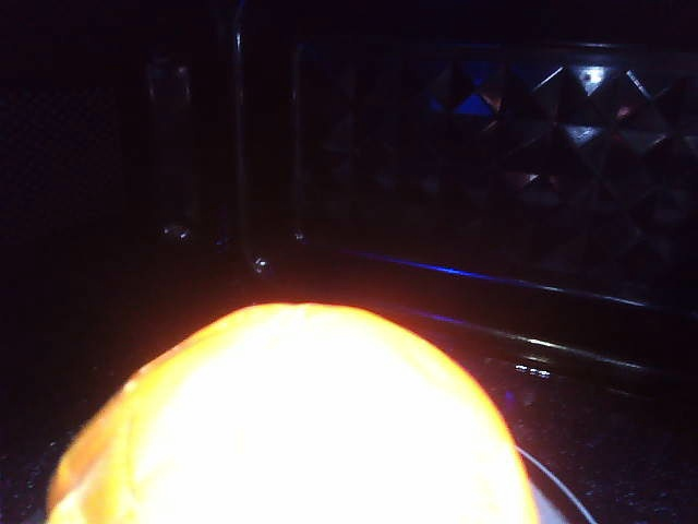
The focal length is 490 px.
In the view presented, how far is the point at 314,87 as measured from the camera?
281mm

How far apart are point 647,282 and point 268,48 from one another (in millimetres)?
234

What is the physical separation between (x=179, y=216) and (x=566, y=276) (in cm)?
21.7

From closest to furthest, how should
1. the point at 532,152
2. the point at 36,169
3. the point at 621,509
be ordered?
the point at 621,509 < the point at 36,169 < the point at 532,152

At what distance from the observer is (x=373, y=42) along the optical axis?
26.2cm

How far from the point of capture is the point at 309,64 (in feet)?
0.912

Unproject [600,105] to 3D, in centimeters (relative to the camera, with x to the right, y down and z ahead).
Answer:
(11.6, -7.3, 23.5)

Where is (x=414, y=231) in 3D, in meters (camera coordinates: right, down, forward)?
(0.035, -0.017, 0.292)

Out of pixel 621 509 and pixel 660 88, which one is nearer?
pixel 621 509

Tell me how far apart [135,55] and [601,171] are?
23.2cm

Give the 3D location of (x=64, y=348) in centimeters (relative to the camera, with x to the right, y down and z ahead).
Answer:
(-13.1, 4.0, 22.4)

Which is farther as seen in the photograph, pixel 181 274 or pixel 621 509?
pixel 181 274

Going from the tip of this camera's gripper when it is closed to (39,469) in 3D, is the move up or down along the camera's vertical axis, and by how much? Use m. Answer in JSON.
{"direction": "down", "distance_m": 0.038}

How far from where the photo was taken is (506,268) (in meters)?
0.279

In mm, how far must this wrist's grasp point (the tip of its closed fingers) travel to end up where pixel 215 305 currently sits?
203

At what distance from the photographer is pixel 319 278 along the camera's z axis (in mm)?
306

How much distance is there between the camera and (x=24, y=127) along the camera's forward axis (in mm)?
201

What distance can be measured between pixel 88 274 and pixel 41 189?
0.047 meters

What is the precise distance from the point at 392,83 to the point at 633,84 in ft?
0.376

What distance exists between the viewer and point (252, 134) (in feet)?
0.922

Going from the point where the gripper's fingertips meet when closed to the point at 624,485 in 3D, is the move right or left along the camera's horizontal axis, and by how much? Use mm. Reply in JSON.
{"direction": "right", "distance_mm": 109}

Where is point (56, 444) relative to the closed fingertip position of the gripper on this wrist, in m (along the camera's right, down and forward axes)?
(-0.104, 0.033, 0.093)

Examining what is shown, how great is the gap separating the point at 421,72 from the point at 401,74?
0.035 ft

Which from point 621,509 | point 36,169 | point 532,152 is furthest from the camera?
point 532,152

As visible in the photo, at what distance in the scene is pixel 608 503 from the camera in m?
0.177

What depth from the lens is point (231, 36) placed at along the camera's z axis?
10.18 inches

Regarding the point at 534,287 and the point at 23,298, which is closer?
the point at 23,298
